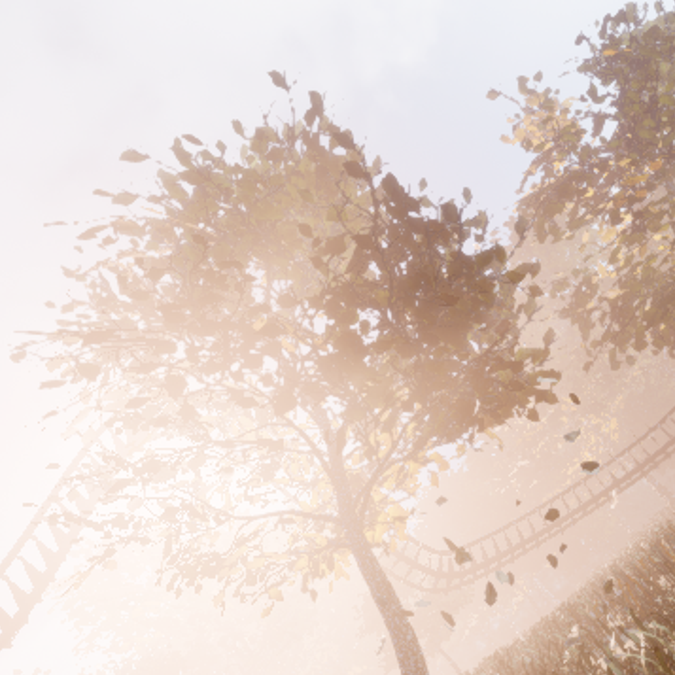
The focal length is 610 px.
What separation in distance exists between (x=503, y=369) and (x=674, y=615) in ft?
21.8

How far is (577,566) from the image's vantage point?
73.8 meters

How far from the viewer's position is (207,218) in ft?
48.4

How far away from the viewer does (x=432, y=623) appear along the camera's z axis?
4418 cm

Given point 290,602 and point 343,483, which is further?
point 290,602

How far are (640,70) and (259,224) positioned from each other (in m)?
19.6

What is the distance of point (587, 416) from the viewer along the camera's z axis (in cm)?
5651

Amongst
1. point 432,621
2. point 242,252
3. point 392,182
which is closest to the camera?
point 392,182

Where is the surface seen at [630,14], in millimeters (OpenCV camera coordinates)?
(12688, -13949, 24874)

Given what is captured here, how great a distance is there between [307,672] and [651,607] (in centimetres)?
5030

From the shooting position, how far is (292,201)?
15.3 metres

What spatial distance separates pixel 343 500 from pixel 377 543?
13.0 ft

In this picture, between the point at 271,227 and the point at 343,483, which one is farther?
the point at 271,227

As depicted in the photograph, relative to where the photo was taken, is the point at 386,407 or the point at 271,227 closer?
the point at 386,407

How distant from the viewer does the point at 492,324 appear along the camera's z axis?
11375 mm

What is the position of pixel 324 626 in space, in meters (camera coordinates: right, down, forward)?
(-1.01, 29.42, 61.33)

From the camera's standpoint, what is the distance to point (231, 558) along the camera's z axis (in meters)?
13.5

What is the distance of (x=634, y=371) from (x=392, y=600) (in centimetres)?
4818

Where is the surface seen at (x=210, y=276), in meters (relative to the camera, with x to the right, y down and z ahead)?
(-1.96, -0.96, 10.42)

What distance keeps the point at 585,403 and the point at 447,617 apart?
45.7 meters

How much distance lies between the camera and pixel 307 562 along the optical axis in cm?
1545

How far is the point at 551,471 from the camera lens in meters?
57.4

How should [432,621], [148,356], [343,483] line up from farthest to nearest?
[432,621] → [148,356] → [343,483]
